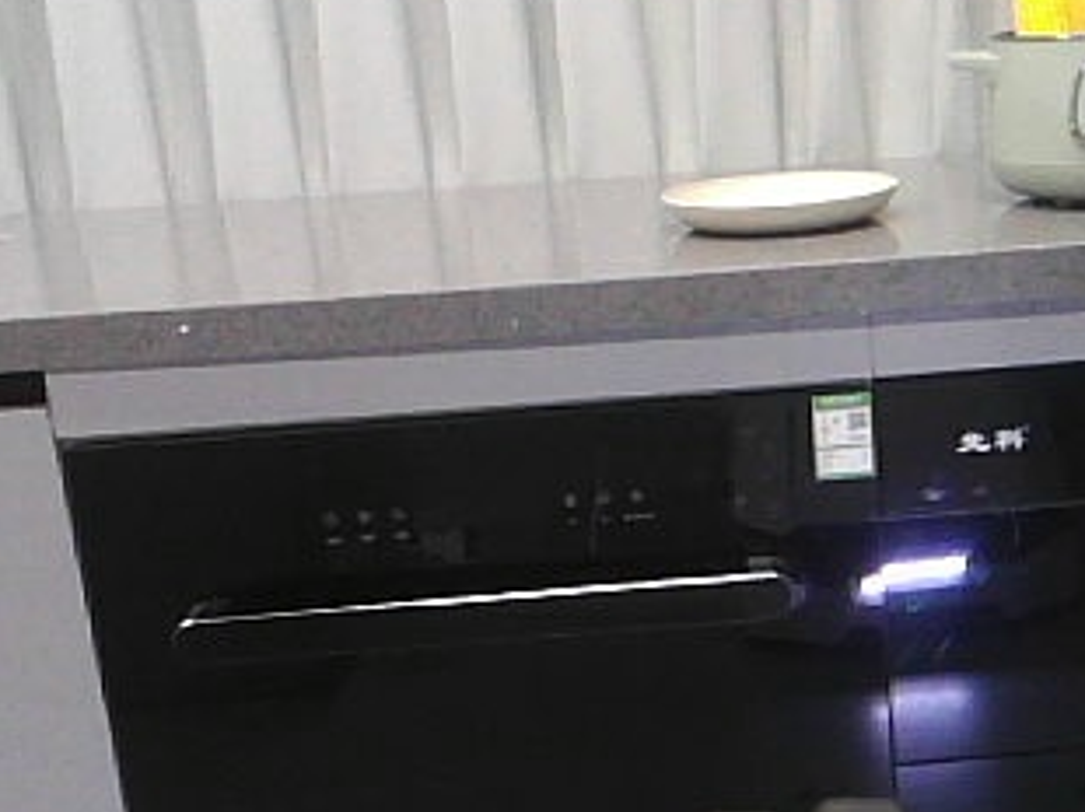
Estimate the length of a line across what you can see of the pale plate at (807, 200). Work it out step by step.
Physical span ≈ 17.2 cm
Edges: (674, 210), (890, 194)
Span in the image = √((890 − 674)² + (210 − 194)²) = 217 px
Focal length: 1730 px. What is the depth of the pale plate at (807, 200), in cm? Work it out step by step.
Distance from the camera = focal length × physical span ÷ span in the image = 1730 × 17.2 ÷ 217 = 137.1 cm
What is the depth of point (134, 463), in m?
1.25
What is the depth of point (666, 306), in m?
1.24
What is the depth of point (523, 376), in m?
1.25
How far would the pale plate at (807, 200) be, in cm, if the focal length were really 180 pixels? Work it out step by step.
Distance from the camera = focal length × physical span ÷ span in the image = 180 × 17.2 ÷ 217 = 14.3 cm
